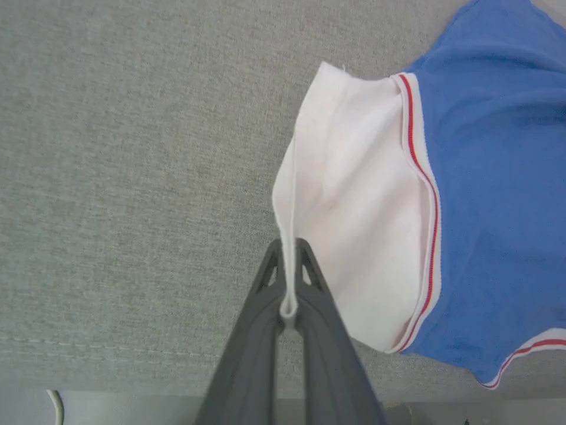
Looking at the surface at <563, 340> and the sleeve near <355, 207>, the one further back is the surface at <563, 340>.
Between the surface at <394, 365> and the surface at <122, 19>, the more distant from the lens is the surface at <394, 365>.
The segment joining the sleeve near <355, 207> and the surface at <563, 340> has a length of 20.4 cm.
